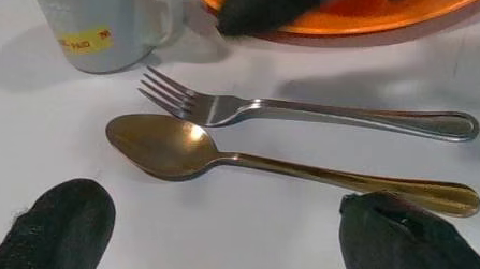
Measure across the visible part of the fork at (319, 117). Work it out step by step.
Real size: about 18.8 cm
Edge pixels: (139, 91), (470, 139)
Apparent size = sqrt((470 - 139)^2 + (139 - 91)^2) = 334 px
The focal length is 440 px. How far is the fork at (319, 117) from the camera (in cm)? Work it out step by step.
Depth = focal length * real size / apparent size = 440 * 18.8 / 334 = 24.8 cm
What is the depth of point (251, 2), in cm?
19.4
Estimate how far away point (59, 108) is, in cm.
30.0
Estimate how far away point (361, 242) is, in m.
0.091
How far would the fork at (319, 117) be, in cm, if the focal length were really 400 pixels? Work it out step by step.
Depth = focal length * real size / apparent size = 400 * 18.8 / 334 = 22.5 cm
